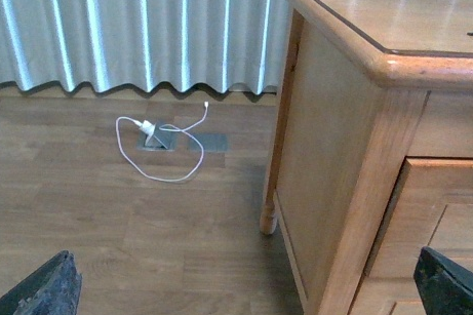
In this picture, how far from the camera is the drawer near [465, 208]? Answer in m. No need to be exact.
0.40 m
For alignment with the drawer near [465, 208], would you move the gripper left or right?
Right
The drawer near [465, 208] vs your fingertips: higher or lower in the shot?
Higher
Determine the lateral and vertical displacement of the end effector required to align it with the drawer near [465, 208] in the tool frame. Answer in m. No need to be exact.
Right by 0.25 m and down by 0.15 m
